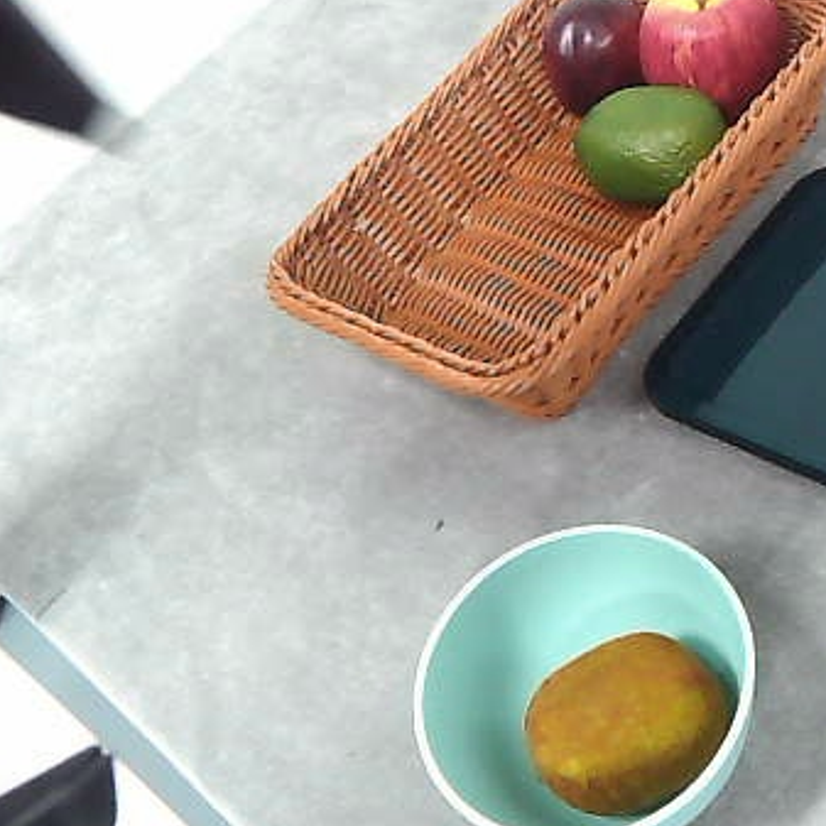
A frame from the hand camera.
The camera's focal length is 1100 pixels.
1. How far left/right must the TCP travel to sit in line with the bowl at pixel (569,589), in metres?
0.018 metres right
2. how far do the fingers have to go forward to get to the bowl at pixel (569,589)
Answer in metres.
0.279 metres
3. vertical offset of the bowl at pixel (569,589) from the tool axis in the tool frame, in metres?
0.109 metres down
